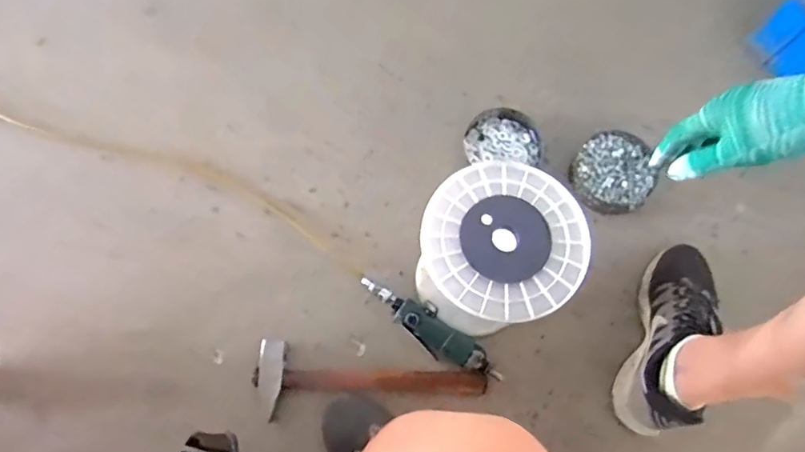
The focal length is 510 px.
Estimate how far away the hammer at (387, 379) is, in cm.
75.6
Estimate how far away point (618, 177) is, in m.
0.827
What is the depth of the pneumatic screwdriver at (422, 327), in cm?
77.4
